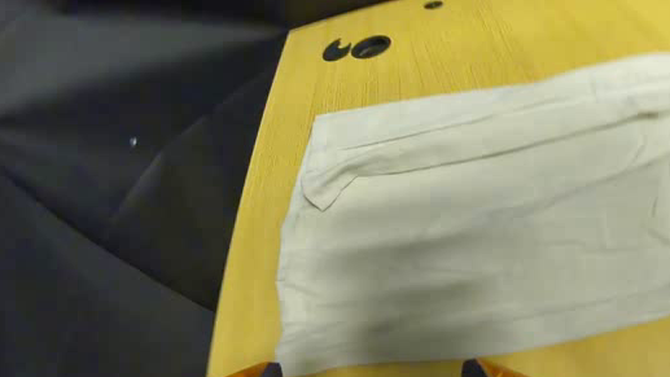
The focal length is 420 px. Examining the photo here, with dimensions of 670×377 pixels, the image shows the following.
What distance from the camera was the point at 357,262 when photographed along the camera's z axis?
0.302m

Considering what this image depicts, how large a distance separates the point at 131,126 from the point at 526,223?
60.2 centimetres

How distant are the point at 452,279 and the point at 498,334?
2.13 inches

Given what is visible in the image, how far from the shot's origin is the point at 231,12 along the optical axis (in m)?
0.579

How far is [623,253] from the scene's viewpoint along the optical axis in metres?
0.220

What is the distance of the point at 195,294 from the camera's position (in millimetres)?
731

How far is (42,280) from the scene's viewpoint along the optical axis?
0.495 meters

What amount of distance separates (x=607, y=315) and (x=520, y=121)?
0.206m

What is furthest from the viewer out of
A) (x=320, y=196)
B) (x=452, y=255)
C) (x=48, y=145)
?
(x=48, y=145)

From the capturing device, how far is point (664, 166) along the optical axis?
0.800ft

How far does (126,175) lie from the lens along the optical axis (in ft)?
2.078

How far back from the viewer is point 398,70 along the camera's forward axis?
18.41 inches

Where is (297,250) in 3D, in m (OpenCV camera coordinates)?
(-0.031, 0.057, 0.332)

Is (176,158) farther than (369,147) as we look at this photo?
Yes

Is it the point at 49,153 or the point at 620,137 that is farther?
the point at 49,153

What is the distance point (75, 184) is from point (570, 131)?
67.9 cm

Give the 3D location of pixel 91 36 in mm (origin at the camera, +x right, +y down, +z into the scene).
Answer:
(-372, -255, 509)

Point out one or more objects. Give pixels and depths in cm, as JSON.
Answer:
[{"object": "trousers", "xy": [577, 204], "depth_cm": 26.0}]
